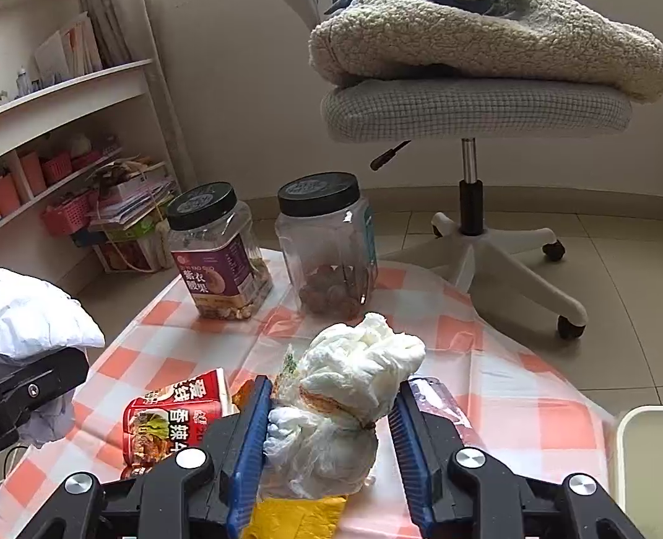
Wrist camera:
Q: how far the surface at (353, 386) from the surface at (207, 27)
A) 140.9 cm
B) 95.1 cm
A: A)
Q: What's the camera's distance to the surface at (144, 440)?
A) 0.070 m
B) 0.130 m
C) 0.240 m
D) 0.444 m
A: C)
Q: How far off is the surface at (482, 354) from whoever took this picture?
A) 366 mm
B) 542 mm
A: A)
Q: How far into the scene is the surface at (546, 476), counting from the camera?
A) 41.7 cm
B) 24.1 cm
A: B)
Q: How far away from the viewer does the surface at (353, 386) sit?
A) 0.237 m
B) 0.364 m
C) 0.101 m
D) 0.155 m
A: C)
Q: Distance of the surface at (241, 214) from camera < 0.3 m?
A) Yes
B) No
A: B)
